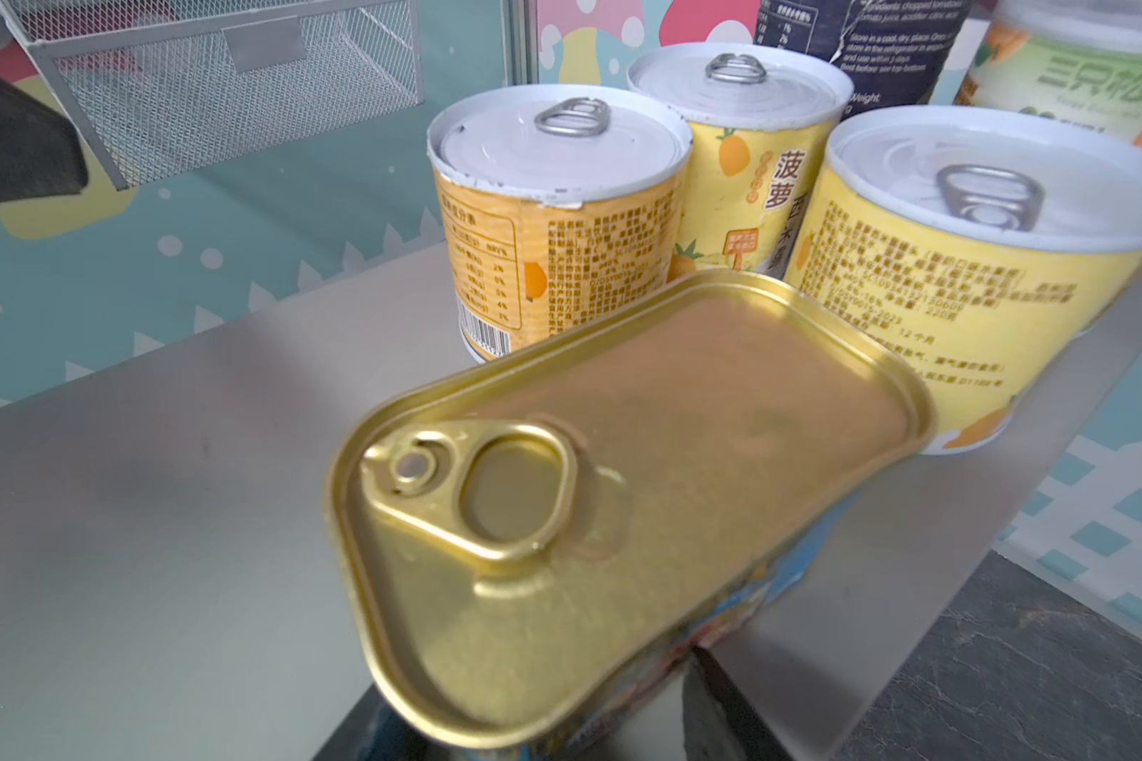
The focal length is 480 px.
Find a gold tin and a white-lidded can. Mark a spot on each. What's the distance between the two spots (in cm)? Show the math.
Gold tin: at (572, 507), depth ≈ 7.4 cm
White-lidded can: at (982, 224), depth ≈ 9.8 cm
Offset across the image ≈ 9.8 cm
Depth offset = 9.8 - 7.4 = 2.4 cm
Straight-line distance = √(offset across the image² + depth offset²) = √(9.8² + 2.4²) = 10.1 cm
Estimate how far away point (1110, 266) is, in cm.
9.8
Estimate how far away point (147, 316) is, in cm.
49.9
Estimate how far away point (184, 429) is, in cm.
14.8
